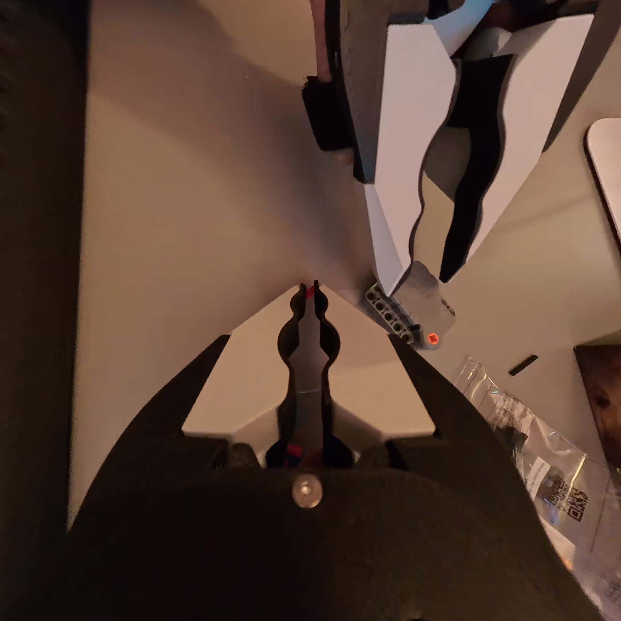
i need the depth for pixel <354, 283>
A) 92 mm
B) 170 mm
B

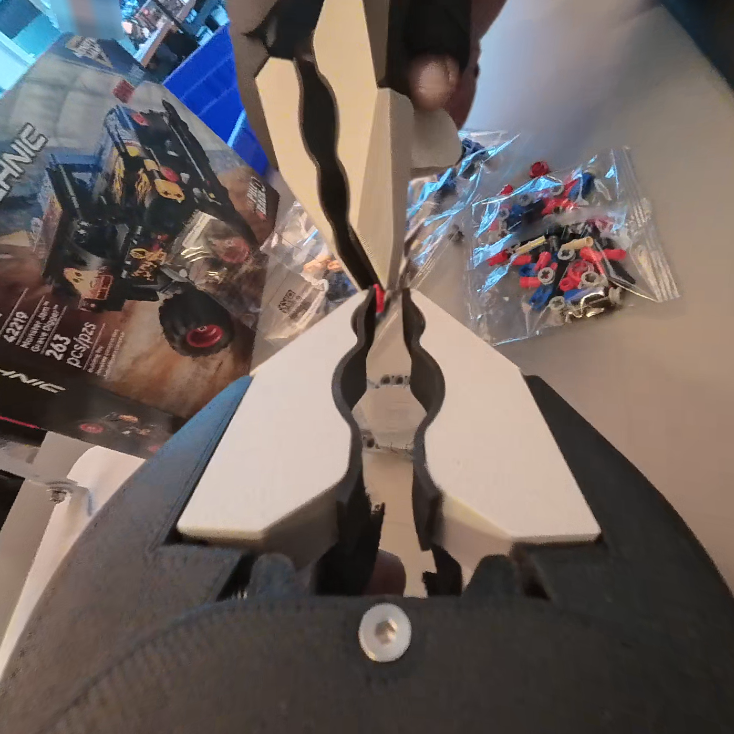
i need the depth for pixel <330, 534>
A) 27 mm
B) 45 mm
C) 17 mm
D) 74 mm
D

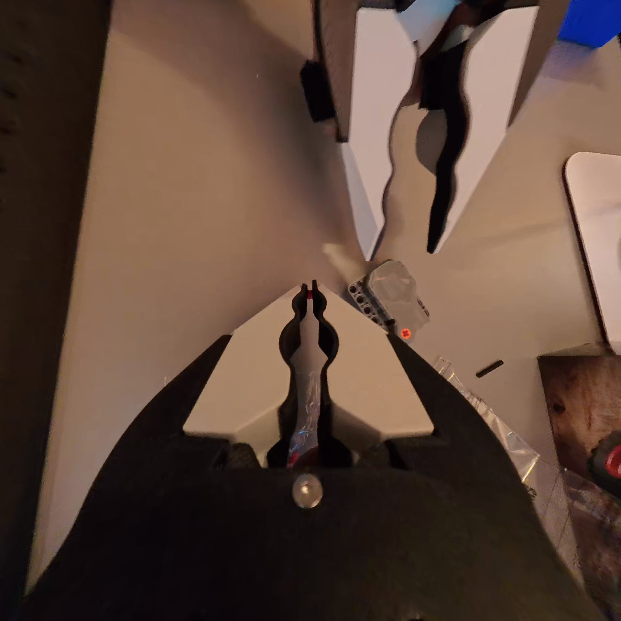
i need the depth for pixel <338, 191>
A) 90 mm
B) 192 mm
B

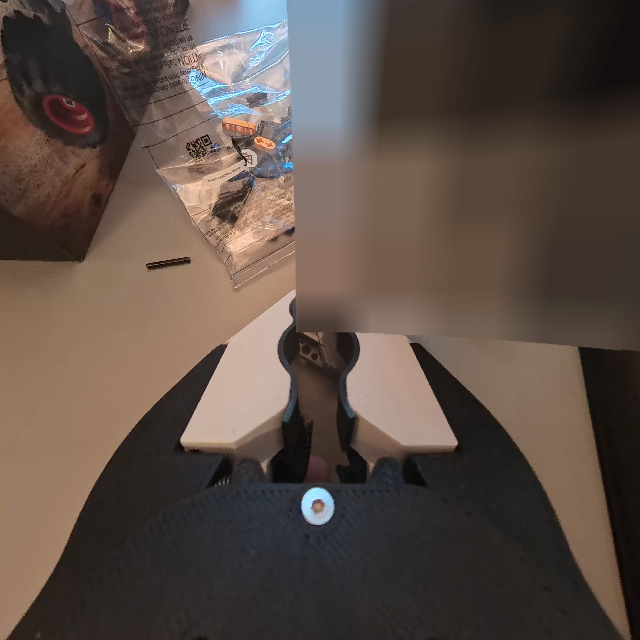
i need the depth for pixel <101, 231>
A) 547 mm
B) 297 mm
C) 162 mm
C

